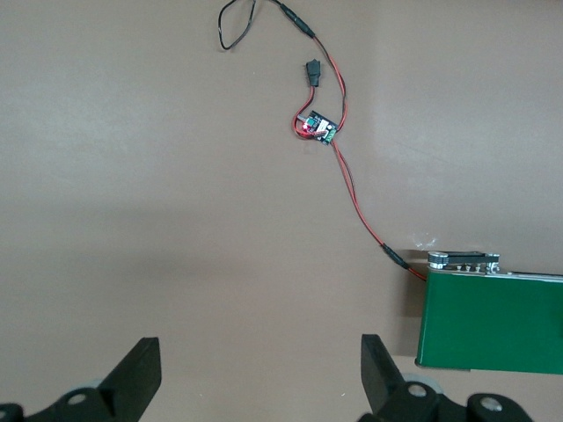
> How far from the camera would you say the surface at [357, 110] is (centimeters)? Number only.
53.6
> How far from the camera would you say the surface at [113, 165] is (centimeters)? Number only.
54.5
> How far from the camera would you say the surface at [34, 139] is (centimeters)? Number only.
53.9
> How far from the camera would you say the surface at [169, 355] is (centimeters)? Number only.
58.7
> How far from the camera would you say the surface at [318, 47] is (centimeters)? Number only.
52.3
